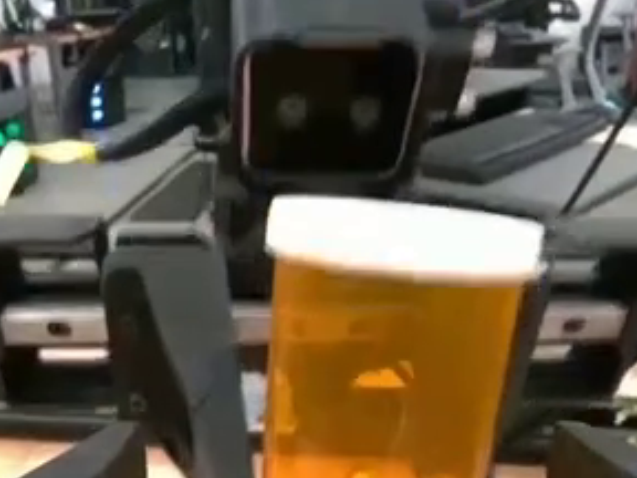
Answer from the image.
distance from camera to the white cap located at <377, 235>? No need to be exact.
about 10 centimeters
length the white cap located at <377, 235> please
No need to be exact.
about 4 centimeters
